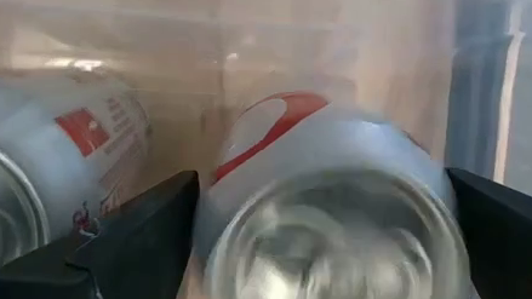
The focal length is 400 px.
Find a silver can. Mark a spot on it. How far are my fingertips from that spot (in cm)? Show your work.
Where the fingertips would meet: at (329, 192), depth ≈ 10.9 cm
Silver can: at (331, 251), depth ≈ 8.6 cm
Ahead = object depth - fingertip depth = 8.6 - 10.9 = -2.3 cm
Right of the fingertips ≈ -0.2 cm
Down from the fingertips ≈ 0.9 cm
Distance = √(ahead² + right² + down²) = √((-2.3)² + (-0.2)² + 0.9²) = 2.5 cm
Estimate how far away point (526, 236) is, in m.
0.079
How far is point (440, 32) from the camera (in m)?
0.227
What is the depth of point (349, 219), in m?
0.085
